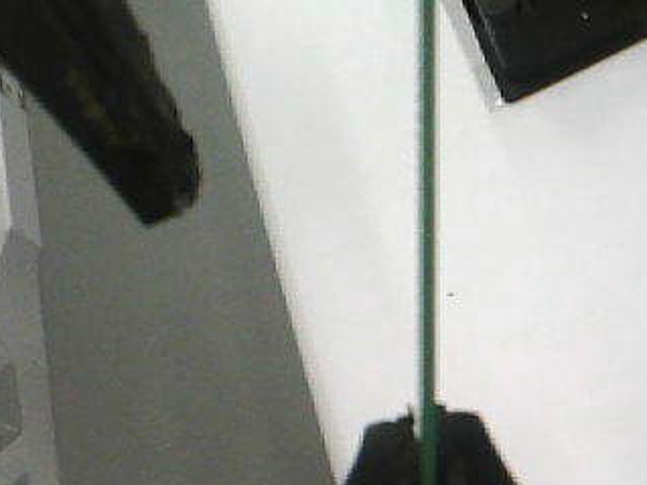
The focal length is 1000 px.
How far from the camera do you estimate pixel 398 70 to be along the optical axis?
1.331 feet

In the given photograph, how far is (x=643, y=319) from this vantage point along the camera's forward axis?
308mm

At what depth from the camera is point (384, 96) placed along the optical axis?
0.402 metres

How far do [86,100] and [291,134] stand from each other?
1.006 feet

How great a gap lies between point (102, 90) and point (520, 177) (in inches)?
10.34

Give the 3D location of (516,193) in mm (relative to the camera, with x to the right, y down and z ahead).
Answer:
(69, -17, 352)

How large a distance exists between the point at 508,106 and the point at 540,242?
0.062 metres

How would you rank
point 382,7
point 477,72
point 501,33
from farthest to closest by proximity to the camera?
point 382,7, point 477,72, point 501,33

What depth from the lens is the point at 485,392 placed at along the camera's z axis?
0.321 metres

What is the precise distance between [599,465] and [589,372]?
3.0cm

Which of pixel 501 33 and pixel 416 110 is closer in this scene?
pixel 501 33

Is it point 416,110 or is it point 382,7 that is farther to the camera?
point 382,7

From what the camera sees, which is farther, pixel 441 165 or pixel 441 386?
pixel 441 165

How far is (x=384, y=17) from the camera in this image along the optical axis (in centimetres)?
42.4

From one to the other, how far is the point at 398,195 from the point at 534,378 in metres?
0.093

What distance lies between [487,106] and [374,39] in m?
0.069

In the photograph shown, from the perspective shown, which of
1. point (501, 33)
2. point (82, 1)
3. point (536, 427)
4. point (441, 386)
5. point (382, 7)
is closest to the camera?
point (82, 1)

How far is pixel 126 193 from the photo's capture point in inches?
4.55

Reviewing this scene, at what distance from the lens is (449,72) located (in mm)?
392

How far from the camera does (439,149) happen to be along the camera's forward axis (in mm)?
376

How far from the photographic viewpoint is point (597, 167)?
342 millimetres

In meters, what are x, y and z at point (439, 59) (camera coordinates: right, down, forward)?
(0.046, -0.073, 0.397)

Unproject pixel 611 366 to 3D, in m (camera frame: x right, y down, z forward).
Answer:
(0.090, 0.039, 0.306)
